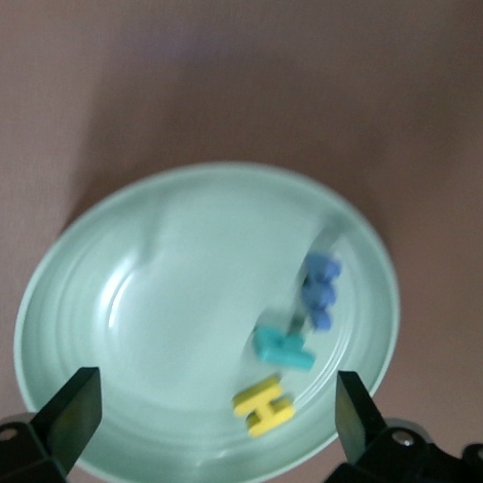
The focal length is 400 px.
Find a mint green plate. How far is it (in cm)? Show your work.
Pixel: (153, 292)
Edges: (16, 323), (397, 323)
Apparent span = 397 − 16 = 381 px
Actual span ≈ 19.5 cm
Distance = focal length × actual span / apparent span = 400 × 19.5 / 381 = 20.5 cm
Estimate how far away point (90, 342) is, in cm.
21.7
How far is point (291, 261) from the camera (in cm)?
22.5
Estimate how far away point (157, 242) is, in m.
0.206
